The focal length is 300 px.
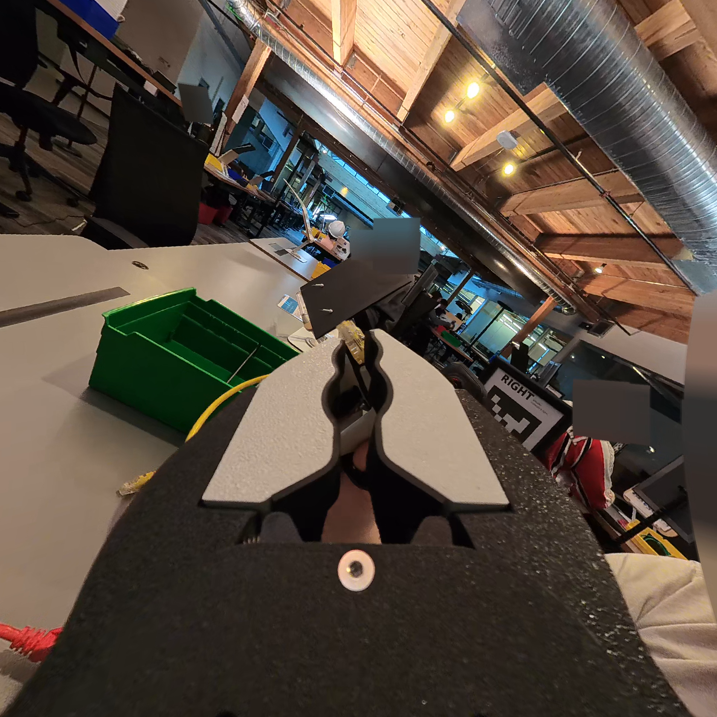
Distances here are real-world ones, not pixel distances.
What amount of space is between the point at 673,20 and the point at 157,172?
3.054 metres

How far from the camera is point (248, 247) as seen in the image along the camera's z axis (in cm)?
170.4

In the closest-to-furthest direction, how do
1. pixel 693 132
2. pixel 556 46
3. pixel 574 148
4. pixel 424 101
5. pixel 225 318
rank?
pixel 225 318
pixel 556 46
pixel 693 132
pixel 574 148
pixel 424 101

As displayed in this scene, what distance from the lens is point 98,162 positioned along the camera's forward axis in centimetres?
356.0

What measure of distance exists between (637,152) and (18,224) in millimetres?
3907

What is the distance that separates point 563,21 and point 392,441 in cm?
273.2

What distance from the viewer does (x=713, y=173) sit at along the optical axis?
2.007 meters

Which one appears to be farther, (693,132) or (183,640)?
(693,132)

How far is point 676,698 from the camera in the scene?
0.041 meters

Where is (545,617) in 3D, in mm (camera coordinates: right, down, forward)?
(28, 38, 44)

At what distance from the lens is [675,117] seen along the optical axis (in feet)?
6.105

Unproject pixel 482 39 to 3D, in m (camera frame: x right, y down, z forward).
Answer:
(0.827, -2.121, 2.006)

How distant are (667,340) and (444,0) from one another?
18.325ft

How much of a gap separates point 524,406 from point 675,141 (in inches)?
97.84

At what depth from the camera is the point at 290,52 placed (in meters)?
4.709

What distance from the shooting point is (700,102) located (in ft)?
7.421

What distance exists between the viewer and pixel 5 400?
11.69 inches

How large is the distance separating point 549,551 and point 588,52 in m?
2.768

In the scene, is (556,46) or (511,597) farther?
(556,46)

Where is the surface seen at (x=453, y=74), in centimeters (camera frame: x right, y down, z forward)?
(119.1, -354.4, 376.8)

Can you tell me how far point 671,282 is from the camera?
4273 millimetres

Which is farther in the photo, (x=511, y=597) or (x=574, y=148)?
(x=574, y=148)

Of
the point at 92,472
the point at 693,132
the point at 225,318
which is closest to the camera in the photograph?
the point at 92,472
